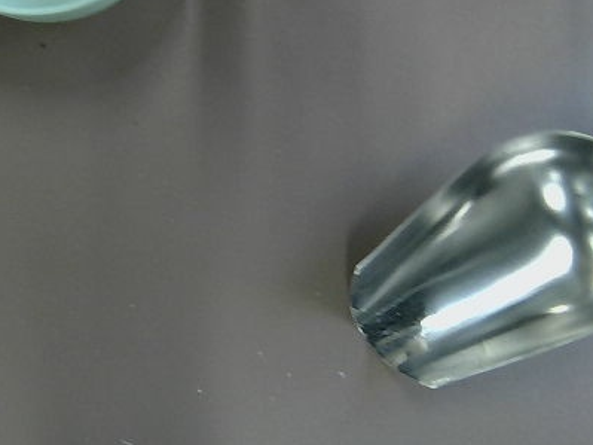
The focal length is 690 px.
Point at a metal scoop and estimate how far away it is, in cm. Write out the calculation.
Pixel: (509, 258)
Edge pixels: (503, 143), (576, 338)
Apparent size = sqrt((576 - 503)**2 + (338 - 143)**2) = 208 px
Actual size ~ 10.2 cm
Distance from the camera = focal length * actual size / apparent size = 690 * 10.2 / 208 = 33.8 cm
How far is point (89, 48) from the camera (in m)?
0.370
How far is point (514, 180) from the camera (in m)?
0.328
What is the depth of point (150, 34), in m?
0.369
